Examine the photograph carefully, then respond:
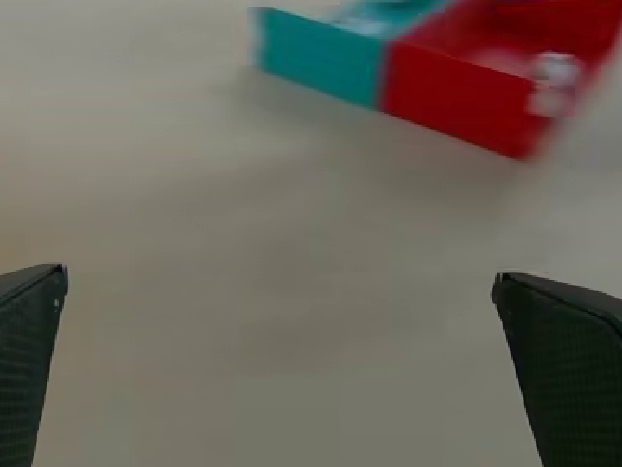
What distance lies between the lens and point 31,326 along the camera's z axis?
8.0cm

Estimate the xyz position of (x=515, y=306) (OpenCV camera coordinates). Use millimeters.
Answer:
(29, 11, 97)

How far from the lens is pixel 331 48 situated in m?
0.332

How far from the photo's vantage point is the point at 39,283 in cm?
8.6

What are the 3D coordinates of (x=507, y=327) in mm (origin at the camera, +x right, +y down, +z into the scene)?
(29, 14, 101)

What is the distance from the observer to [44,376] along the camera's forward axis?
0.276 feet

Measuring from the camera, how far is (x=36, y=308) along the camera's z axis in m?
0.083

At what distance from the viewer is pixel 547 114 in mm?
298

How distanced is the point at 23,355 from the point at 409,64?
0.264m

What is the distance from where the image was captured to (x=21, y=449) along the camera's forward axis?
0.073 meters

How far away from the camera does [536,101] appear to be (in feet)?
0.937

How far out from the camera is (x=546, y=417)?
8.9cm

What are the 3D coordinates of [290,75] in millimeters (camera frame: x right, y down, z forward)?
(-12, -86, 353)
